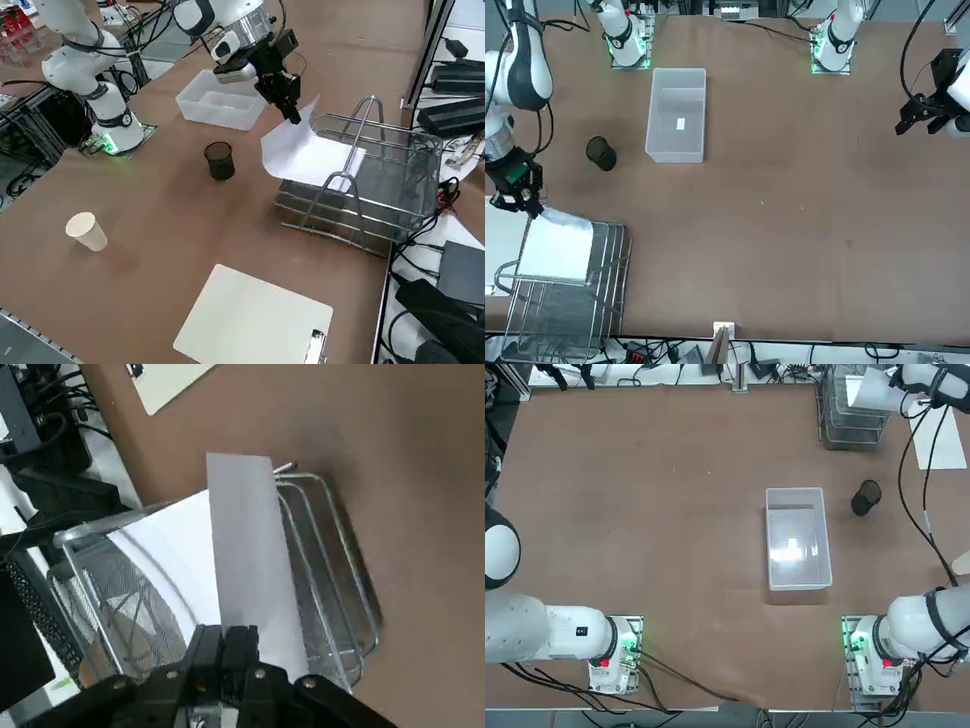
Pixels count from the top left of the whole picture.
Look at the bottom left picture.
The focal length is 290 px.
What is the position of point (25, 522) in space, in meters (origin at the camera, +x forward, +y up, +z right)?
(0.701, 0.065, -0.528)

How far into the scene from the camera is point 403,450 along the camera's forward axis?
35.1 cm

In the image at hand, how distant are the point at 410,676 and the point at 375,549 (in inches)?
7.71

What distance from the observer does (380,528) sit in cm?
38.5

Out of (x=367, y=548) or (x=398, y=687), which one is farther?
(x=398, y=687)

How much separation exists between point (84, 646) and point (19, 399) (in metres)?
0.44

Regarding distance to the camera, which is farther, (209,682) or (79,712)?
(209,682)

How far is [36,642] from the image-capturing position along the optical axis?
0.59 meters

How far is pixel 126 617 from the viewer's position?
397 millimetres

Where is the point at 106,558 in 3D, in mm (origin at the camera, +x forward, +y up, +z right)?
(363, -12, -172)

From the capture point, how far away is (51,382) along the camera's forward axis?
1.732ft

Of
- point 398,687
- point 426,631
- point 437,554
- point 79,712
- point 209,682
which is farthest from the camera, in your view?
point 398,687

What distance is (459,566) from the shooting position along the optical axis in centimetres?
35.9

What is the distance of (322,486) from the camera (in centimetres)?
36.6

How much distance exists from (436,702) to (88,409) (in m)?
0.75

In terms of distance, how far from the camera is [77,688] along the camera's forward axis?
0.82 metres

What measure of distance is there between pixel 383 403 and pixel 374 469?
0.07m

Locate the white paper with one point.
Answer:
(258, 561)
